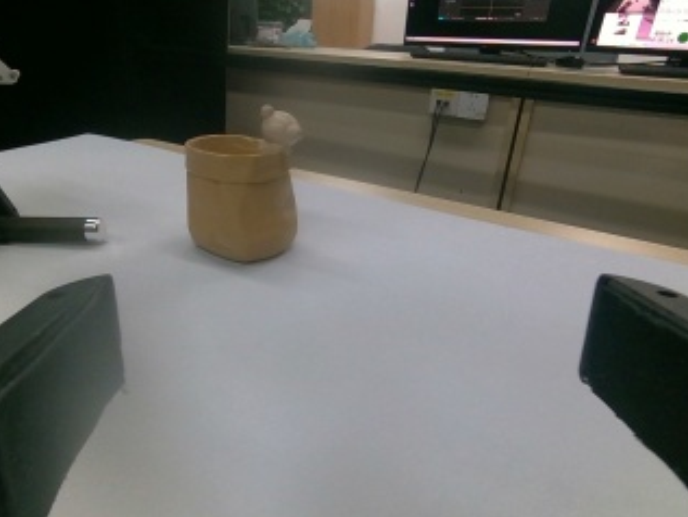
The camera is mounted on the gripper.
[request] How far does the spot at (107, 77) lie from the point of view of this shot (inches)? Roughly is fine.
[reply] 43
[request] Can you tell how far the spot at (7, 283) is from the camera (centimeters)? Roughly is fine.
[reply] 29
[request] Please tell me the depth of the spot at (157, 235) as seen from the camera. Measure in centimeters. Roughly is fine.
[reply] 37
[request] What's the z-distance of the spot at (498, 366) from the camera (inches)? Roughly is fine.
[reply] 10
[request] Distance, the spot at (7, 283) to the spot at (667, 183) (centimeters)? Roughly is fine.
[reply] 152
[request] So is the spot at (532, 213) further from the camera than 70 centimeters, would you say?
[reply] Yes
